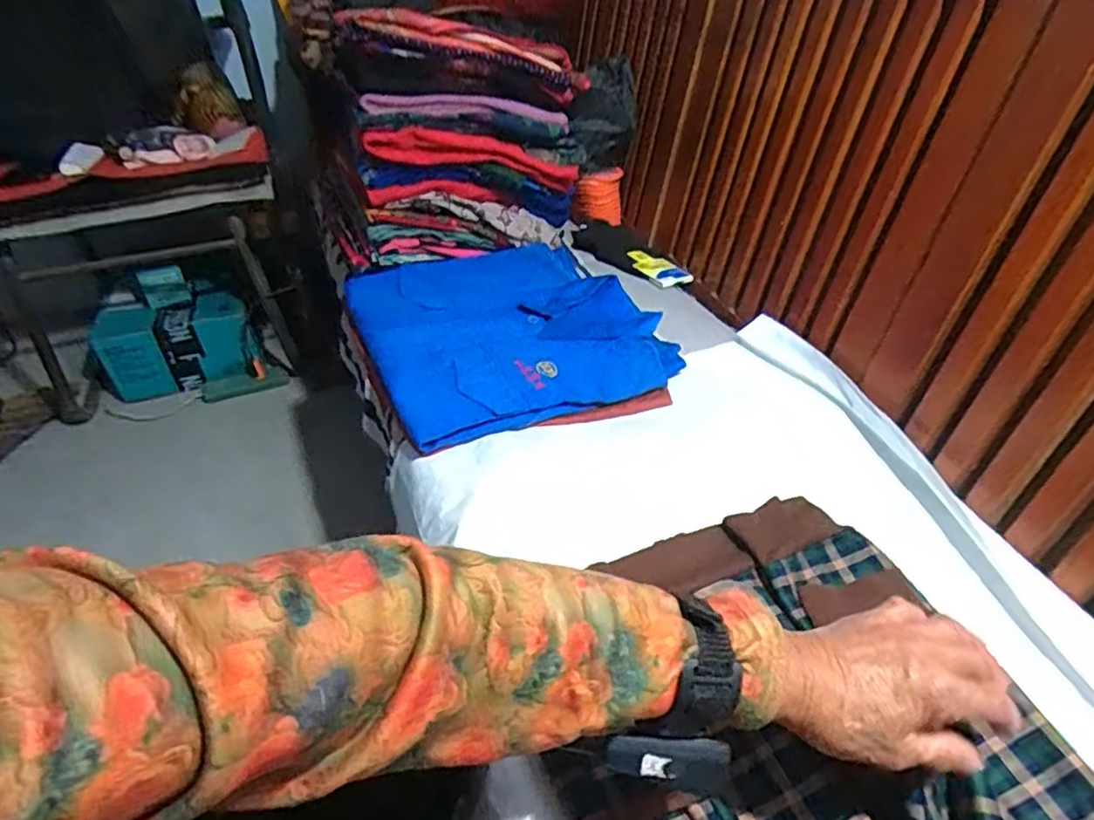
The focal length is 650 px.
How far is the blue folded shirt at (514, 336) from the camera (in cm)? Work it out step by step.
Opposite edges: (382, 385), (658, 312)
Real span ~ 36.3 cm
Span in pixels = sqrt((658 - 382)**2 + (385 - 312)**2) = 285 px
Distance from the camera = focal length * real span / span in pixels = 650 * 36.3 / 285 = 82.8 cm
